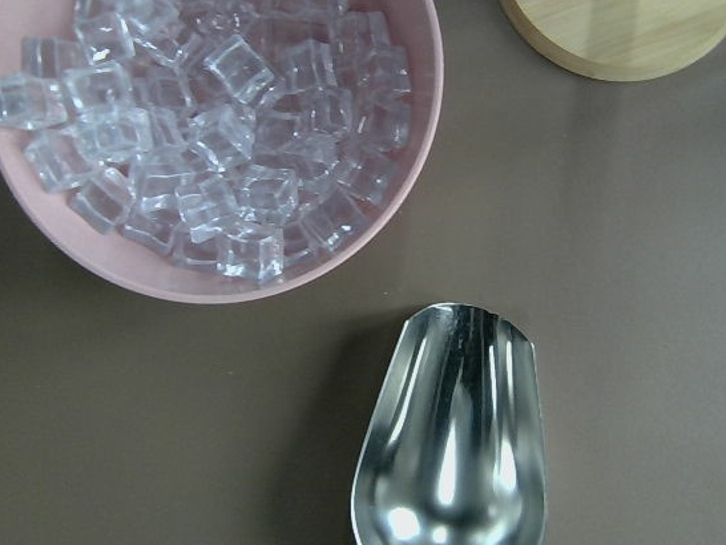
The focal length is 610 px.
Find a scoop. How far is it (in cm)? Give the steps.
Pixel: (475, 488)
Endpoints: (370, 424), (540, 424)
Size in the image = 540 - 370 = 170 px
True size ~ 10.0 cm
Distance = focal length * true size / size in the image = 610 * 10.0 / 170 = 35.9 cm
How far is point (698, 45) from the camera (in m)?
0.409
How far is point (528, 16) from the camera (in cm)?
40.7
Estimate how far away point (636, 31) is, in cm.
40.8
